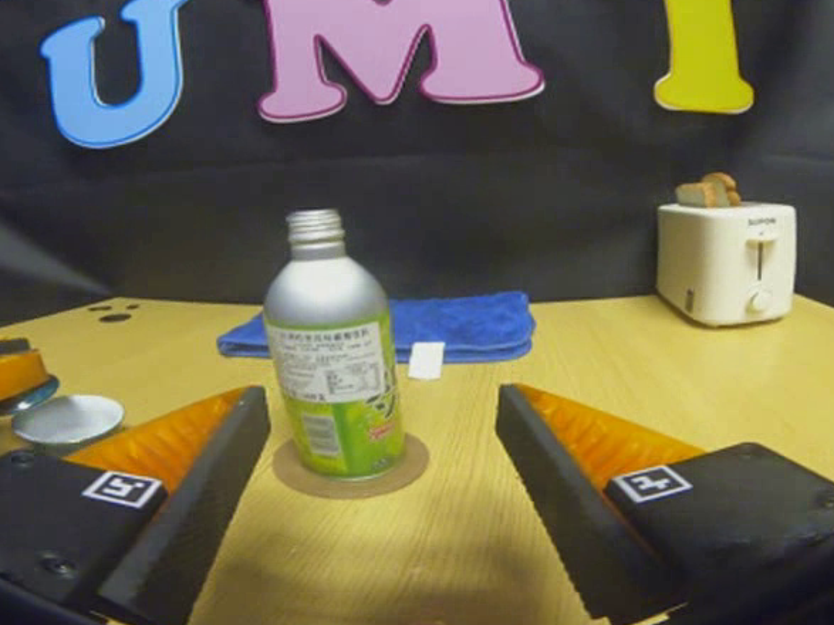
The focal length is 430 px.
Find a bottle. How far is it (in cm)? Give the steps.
Pixel: (327, 321)
Endpoints: (270, 354), (391, 334)
Size in pixels = √((391 - 270)² + (354 - 334)²) = 123 px
Physical size ≈ 6.0 cm
Distance from the camera = focal length × physical size / size in pixels = 430 × 6.0 / 123 = 21.0 cm
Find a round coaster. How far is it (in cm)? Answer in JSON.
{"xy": [314, 485], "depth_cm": 21.6}
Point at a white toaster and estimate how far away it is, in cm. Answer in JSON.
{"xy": [725, 243], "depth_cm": 34.6}
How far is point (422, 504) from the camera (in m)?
0.193
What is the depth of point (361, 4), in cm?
44.6
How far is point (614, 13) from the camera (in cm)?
41.3
